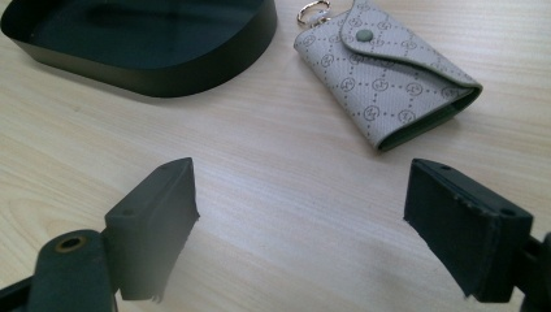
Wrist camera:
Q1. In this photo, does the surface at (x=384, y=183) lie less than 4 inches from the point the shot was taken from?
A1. No

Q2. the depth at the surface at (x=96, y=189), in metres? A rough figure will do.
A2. Looks like 0.18 metres.

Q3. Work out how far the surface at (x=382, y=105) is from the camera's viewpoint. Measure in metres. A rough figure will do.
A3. Close to 0.15 metres.

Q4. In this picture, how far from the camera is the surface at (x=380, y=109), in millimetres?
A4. 152 millimetres.

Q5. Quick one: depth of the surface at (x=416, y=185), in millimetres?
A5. Around 91 millimetres.

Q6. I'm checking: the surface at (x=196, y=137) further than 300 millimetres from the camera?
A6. No

